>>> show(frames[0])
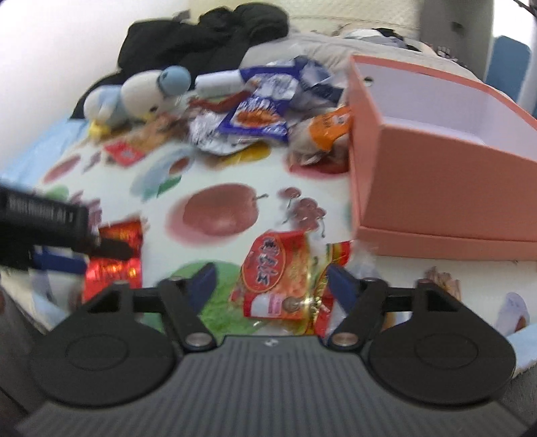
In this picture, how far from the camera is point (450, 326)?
51 millimetres

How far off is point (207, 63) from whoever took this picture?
599 millimetres

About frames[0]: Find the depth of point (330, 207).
258 millimetres

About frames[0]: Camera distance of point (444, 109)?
376 millimetres

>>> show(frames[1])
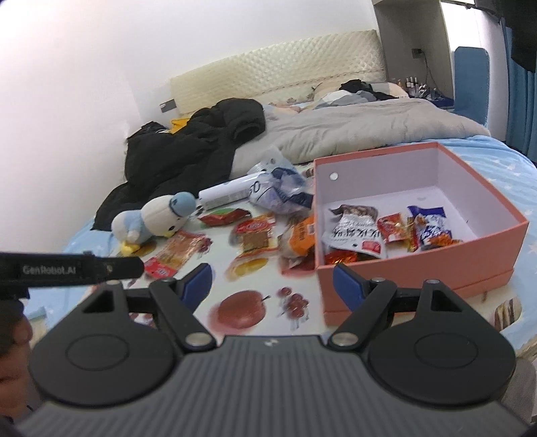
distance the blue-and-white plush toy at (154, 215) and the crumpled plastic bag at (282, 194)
331 millimetres

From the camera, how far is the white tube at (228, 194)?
693 millimetres

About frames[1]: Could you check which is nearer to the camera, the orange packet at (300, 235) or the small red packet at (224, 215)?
the orange packet

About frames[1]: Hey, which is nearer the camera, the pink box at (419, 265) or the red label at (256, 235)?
the pink box

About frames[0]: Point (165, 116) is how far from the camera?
449 millimetres

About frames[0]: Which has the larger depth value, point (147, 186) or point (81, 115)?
point (81, 115)

